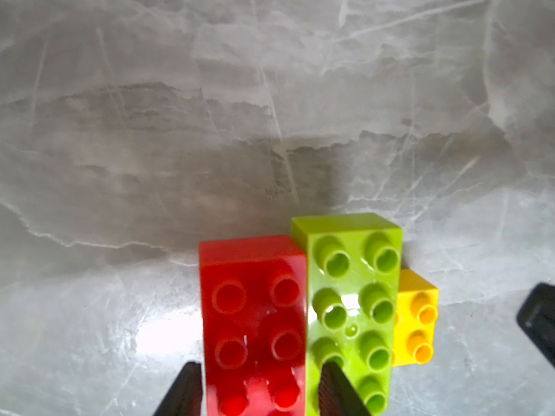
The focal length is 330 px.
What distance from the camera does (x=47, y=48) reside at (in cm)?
10.4

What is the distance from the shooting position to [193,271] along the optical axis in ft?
0.438

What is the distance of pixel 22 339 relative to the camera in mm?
123

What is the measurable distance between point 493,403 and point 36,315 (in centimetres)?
23.2

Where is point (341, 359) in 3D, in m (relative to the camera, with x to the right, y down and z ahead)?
(0.020, 0.045, 0.108)

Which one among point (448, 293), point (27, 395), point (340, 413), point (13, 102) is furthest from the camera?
point (448, 293)

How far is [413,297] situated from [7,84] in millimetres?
164

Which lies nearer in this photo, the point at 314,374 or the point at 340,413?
the point at 340,413

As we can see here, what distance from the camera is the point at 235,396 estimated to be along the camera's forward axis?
0.098 meters

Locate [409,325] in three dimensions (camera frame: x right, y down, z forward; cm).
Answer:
(5.2, 4.4, 13.7)

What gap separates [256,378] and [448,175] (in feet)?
0.380

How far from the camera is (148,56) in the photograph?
0.112m

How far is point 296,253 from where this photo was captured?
99 mm

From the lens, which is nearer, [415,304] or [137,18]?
[137,18]

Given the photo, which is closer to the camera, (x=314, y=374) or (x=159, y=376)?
(x=314, y=374)

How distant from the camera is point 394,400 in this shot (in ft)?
0.575

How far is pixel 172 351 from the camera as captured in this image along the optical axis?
0.139m

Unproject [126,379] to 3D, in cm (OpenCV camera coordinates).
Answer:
(-6.4, 6.7, 13.7)

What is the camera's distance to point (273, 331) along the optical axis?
0.318 feet

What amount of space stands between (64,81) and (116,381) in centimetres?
11.2

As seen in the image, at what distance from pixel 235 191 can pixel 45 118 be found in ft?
0.232

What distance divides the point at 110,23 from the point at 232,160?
6.0cm

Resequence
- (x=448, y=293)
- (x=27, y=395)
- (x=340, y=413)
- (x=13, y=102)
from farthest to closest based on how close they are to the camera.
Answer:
(x=448, y=293)
(x=27, y=395)
(x=13, y=102)
(x=340, y=413)
